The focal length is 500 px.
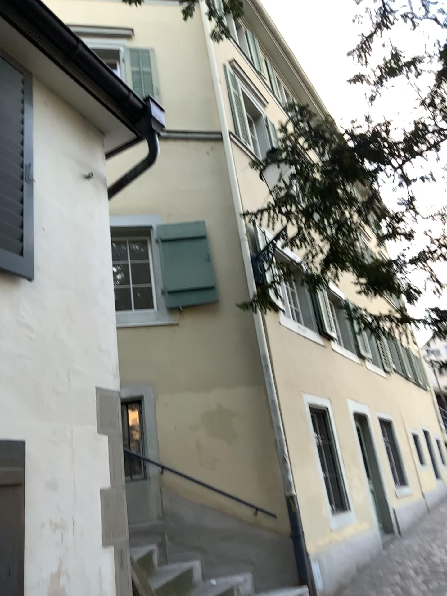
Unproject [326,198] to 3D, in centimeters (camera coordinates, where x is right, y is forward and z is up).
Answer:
(63, 309, 61)

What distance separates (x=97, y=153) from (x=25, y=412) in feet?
7.67

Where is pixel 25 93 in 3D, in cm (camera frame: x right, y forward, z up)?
(-136, 342, 140)

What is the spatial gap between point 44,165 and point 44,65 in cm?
77

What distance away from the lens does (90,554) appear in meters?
2.78

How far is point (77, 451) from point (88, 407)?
0.97ft

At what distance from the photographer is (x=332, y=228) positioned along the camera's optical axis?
310cm

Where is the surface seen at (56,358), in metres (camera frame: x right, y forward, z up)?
(-1.01, 3.00, -0.37)

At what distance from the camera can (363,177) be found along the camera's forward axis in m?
3.15

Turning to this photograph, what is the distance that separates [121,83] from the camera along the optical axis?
403cm

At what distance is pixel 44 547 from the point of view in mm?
2520

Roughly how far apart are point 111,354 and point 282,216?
1490mm

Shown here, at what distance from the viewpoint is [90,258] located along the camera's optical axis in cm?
362

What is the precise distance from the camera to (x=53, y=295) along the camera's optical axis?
3148 mm

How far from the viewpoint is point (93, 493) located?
2.94 metres

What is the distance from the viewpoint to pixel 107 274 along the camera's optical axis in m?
3.70

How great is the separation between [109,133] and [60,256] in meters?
1.47
